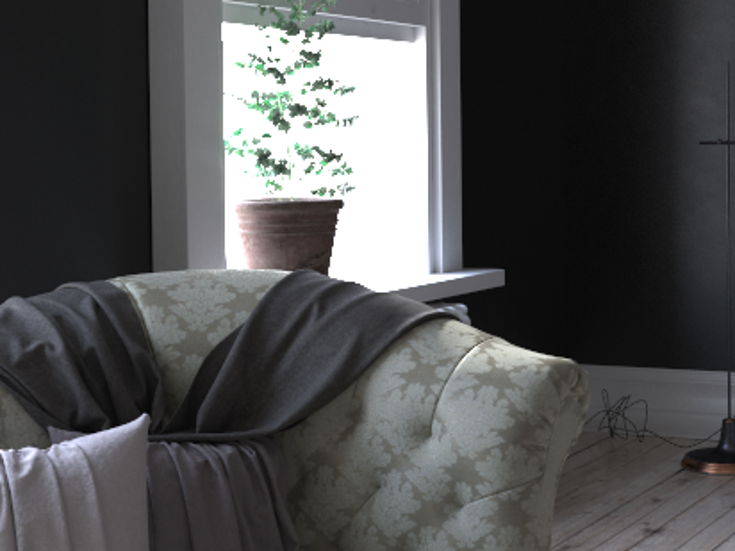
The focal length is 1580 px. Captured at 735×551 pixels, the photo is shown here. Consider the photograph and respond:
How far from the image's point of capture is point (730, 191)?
736 cm

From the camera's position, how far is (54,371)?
11.7 ft

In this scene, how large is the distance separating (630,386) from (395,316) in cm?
412

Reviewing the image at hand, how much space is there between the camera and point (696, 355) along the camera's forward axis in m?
7.51

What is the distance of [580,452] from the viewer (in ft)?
24.0

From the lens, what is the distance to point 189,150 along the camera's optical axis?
16.2 ft

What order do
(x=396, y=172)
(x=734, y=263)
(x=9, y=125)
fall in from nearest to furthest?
1. (x=9, y=125)
2. (x=396, y=172)
3. (x=734, y=263)

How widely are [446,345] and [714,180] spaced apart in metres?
4.02

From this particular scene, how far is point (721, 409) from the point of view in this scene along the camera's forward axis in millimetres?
7449

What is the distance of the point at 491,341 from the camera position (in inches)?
147

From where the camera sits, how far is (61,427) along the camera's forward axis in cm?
353

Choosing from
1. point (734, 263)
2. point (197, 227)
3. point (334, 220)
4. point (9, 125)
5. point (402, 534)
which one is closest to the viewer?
point (402, 534)

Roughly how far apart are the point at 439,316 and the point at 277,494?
582mm

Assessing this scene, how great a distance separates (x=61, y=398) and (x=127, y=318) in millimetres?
270

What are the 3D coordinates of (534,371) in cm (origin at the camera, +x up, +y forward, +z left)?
(-22, 357, -38)

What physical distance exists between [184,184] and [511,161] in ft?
8.59

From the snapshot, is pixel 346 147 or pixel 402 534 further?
pixel 346 147

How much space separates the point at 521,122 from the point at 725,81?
99cm

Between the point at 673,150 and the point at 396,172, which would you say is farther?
the point at 673,150

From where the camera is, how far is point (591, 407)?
306 inches

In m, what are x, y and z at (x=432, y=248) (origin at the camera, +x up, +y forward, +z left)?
(0.11, 6.38, -0.26)

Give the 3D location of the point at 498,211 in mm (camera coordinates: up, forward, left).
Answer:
(290, 7150, -593)

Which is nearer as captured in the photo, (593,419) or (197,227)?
(197,227)
